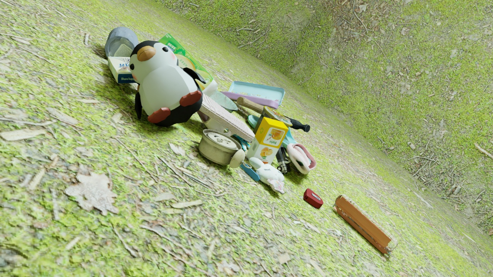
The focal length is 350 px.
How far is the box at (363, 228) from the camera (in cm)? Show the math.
Endpoints: (336, 199), (392, 250)
Physical size: about 19.7 cm
Size in the image = sqrt((392 - 336)^2 + (250 - 199)^2) = 76 px
Depth = focal length * physical size / size in the image = 350 * 19.7 / 76 = 90.7 cm
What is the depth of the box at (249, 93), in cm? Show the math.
Endpoints: (223, 91), (281, 103)
Physical size: about 21.4 cm
Size in the image = sqrt((281 - 223)^2 + (103 - 91)^2) = 59 px
Depth = focal length * physical size / size in the image = 350 * 21.4 / 59 = 126.9 cm
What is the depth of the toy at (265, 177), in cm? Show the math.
Endpoints: (248, 159), (283, 186)
Physical size: about 10.6 cm
Size in the image = sqrt((283 - 248)^2 + (186 - 159)^2) = 44 px
Depth = focal length * physical size / size in the image = 350 * 10.6 / 44 = 84.3 cm
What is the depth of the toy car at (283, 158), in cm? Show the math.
Endpoints: (281, 146), (284, 174)
Physical size: about 7.7 cm
Size in the image = sqrt((284 - 281)^2 + (174 - 146)^2) = 28 px
Depth = focal length * physical size / size in the image = 350 * 7.7 / 28 = 96.2 cm
